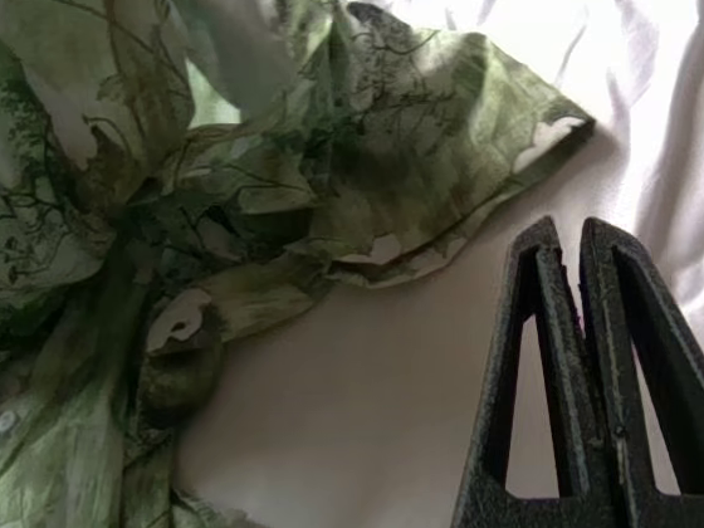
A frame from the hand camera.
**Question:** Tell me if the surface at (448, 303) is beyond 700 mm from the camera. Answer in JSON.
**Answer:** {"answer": false}

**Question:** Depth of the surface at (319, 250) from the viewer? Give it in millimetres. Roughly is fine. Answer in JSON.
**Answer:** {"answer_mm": 452}

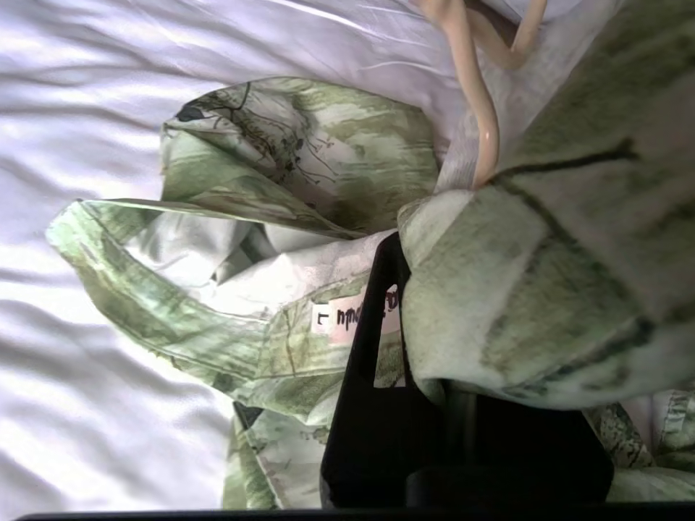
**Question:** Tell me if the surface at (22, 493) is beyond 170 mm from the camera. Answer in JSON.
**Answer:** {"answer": true}

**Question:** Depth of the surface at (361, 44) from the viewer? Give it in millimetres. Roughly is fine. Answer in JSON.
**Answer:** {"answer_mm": 410}

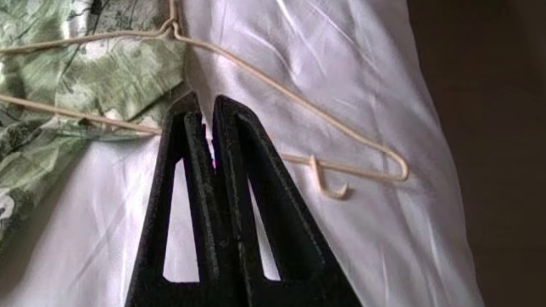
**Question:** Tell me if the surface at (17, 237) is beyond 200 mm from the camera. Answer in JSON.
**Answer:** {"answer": true}

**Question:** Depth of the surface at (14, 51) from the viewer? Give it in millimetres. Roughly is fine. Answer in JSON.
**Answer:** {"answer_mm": 439}

